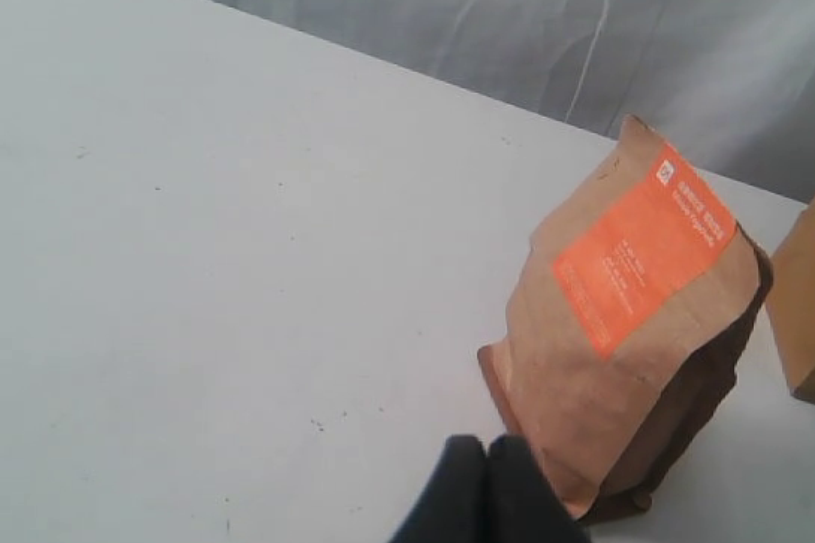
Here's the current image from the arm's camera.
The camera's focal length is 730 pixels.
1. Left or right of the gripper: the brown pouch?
Right
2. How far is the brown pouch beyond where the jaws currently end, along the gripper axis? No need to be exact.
203 millimeters
